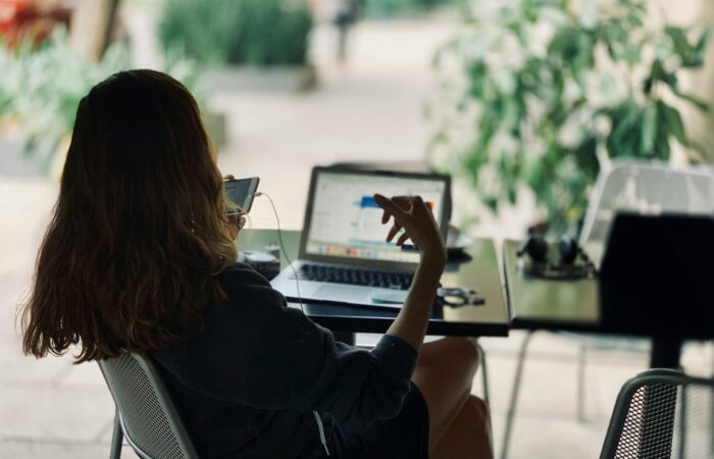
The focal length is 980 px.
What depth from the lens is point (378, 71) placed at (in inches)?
450

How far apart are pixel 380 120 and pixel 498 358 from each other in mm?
4883

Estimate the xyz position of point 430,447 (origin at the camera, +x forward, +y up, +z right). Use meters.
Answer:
(1.92, -0.43, 0.14)

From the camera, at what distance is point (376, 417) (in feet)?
5.13

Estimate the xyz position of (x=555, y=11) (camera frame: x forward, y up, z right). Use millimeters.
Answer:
(3633, 806, 734)

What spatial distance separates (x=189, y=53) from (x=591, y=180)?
22.8 ft

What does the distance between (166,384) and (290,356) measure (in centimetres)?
22

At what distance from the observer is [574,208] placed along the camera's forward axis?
151 inches

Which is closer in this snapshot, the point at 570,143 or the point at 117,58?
the point at 570,143

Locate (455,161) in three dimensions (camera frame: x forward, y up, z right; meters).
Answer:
(4.01, 0.28, 0.40)

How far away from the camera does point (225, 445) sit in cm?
165

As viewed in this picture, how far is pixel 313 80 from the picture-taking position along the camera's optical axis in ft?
33.7

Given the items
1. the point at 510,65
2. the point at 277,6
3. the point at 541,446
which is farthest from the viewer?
the point at 277,6

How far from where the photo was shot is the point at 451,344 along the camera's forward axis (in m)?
2.12

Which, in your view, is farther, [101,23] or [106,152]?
[101,23]

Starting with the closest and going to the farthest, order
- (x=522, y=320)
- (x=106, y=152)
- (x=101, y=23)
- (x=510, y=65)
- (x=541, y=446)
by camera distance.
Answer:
(x=106, y=152) < (x=522, y=320) < (x=541, y=446) < (x=510, y=65) < (x=101, y=23)

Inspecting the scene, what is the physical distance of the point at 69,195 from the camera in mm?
1489

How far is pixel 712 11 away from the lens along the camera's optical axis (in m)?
3.92

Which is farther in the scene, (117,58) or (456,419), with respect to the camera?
(117,58)

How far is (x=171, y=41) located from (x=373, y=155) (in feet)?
12.1

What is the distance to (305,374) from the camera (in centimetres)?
151

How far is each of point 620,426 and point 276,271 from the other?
34.1 inches

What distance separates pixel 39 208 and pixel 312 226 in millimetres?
3595
